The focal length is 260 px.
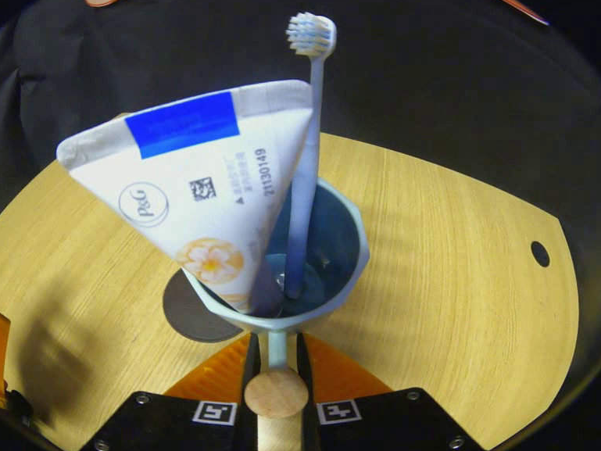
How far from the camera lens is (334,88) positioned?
12.88 inches

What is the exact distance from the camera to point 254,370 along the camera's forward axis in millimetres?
93

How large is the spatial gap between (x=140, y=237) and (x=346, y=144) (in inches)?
12.29

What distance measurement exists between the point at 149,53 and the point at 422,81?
15.34 inches

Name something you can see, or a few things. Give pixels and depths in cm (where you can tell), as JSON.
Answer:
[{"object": "desktop", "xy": [459, 268], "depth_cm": 22.4}, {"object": "cup", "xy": [345, 284]}, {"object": "toothbrush", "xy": [306, 174]}, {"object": "toothpaste", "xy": [193, 174]}, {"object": "dark round coaster", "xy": [185, 311], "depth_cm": 18.1}]

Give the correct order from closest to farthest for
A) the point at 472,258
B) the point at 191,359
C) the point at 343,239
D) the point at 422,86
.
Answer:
the point at 343,239, the point at 191,359, the point at 472,258, the point at 422,86

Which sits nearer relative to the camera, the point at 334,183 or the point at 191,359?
the point at 191,359

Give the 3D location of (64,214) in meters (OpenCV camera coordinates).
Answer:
(-0.342, -0.020, 0.245)

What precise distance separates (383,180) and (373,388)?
277mm

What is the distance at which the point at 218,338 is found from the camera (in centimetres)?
16.9

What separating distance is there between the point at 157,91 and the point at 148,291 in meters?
0.349

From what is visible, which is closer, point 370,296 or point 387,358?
point 387,358

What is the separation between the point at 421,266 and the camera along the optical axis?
22.6 cm

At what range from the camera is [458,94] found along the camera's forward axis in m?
0.249

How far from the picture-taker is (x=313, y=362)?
0.098 metres

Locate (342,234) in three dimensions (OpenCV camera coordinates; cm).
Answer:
(2.1, 0.5, 12.4)

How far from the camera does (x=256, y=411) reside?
2.46 inches

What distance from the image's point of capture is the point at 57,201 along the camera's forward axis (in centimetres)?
26.1
